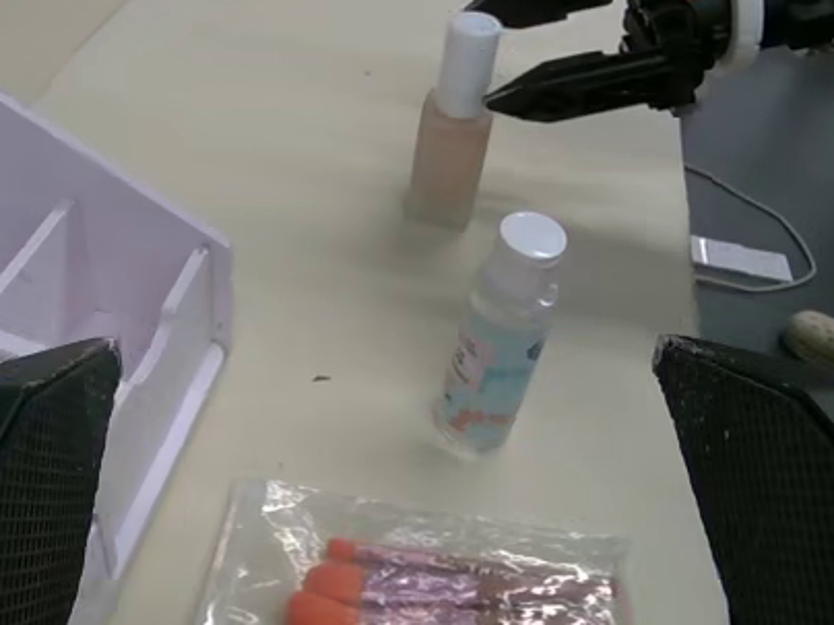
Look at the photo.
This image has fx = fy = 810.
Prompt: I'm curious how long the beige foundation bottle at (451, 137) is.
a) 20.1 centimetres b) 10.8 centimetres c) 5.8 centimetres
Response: b) 10.8 centimetres

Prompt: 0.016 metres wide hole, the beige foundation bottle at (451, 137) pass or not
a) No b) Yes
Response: a) No

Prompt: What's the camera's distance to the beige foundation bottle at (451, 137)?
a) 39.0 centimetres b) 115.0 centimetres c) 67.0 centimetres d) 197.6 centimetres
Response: a) 39.0 centimetres

